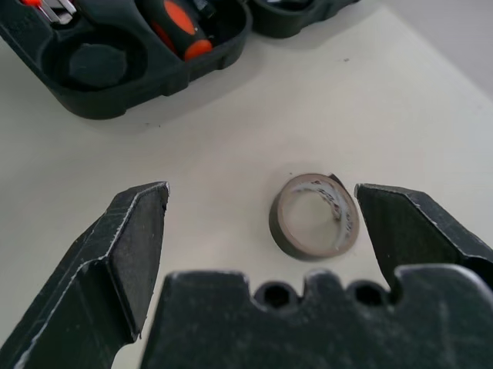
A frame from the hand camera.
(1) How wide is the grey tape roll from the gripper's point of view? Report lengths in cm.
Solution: 5.5
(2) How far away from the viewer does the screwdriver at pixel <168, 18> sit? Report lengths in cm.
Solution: 19.7
